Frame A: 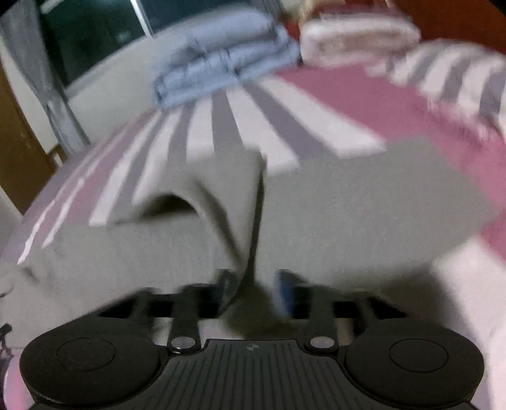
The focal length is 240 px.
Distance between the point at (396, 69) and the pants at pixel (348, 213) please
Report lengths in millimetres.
507 millimetres.
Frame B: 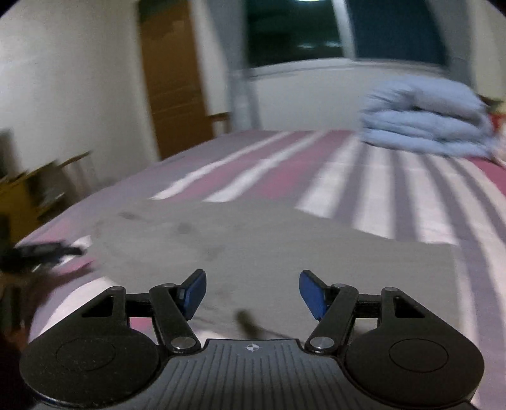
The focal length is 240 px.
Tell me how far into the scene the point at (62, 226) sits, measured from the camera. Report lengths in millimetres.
490 millimetres.
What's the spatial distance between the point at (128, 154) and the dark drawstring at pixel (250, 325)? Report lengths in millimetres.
2474 millimetres.
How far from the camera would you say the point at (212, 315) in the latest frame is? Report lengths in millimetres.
196 millimetres.
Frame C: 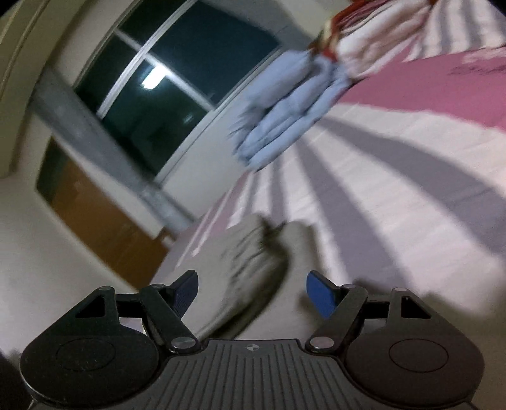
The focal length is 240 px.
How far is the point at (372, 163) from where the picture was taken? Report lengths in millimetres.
278 millimetres.
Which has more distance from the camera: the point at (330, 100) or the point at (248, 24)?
The point at (248, 24).
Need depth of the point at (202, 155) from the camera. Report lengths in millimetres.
1769 millimetres.
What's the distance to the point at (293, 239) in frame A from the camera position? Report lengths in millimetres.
172 millimetres.
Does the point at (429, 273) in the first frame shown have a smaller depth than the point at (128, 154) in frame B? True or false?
True.
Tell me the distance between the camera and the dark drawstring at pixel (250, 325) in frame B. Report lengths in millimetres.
182 millimetres.
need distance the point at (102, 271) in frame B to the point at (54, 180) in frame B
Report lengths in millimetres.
1811 millimetres.
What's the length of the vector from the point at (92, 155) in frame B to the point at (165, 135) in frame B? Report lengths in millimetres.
786 millimetres.
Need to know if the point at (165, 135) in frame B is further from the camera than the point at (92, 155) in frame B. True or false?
True.
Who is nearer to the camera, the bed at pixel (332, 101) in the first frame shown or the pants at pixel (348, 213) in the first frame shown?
The pants.
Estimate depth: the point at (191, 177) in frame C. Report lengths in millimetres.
1843 millimetres.
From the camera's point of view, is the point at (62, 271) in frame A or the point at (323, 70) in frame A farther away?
The point at (323, 70) in frame A.
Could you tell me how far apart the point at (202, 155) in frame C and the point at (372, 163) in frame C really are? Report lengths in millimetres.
1650 millimetres.
